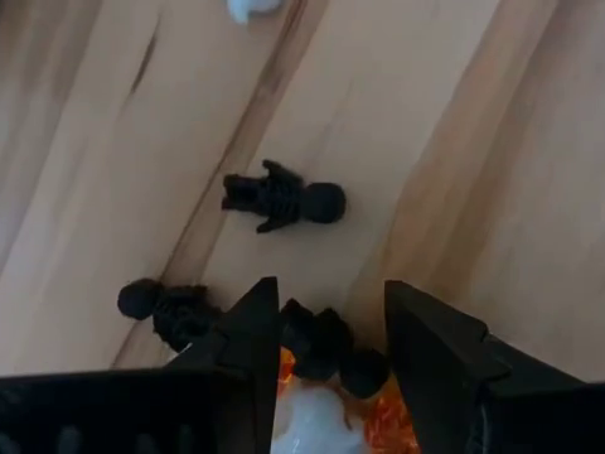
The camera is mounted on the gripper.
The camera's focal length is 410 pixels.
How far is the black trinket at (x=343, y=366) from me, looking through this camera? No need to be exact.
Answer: That's 11 cm.
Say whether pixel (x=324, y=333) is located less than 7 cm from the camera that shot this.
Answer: No
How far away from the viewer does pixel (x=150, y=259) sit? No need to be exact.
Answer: Somewhere near 13 cm.
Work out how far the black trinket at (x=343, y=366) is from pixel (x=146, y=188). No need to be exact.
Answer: Close to 8 cm.
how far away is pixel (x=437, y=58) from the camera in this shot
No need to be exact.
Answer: 11 cm.
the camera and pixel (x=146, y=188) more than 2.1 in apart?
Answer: Yes
